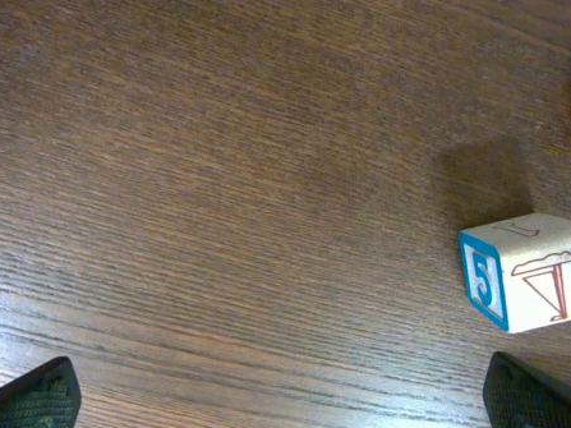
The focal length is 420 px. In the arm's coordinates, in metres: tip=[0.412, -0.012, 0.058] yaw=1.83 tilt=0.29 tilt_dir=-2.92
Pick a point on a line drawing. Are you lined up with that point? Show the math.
Line drawing: pixel (546, 266)
Going straight down, the gripper lands at: (280, 289)
Offset right in the image ≈ 0.083 m
Offset up in the image ≈ 0.018 m
Image right, in the arm's axes = (cos(yaw), sin(yaw)) = (cos(1.83), sin(1.83)) = (-0.256, 0.967)
Image up, in the arm's axes = (-sin(yaw), cos(yaw)) = (-0.967, -0.256)
Move = offset right × image right + offset up × image up = 0.083 × (-0.256, 0.967) + 0.018 × (-0.967, -0.256) = (-0.039, 0.076) m
Target = tip + move = (0.412, -0.012) + (-0.039, 0.076) = (0.373, 0.064) m
Distance to move = √((-0.039)² + 0.076²) = 0.085 m
Lined up (within 0.02 m)? 0.085 ≥ 0.02, so no
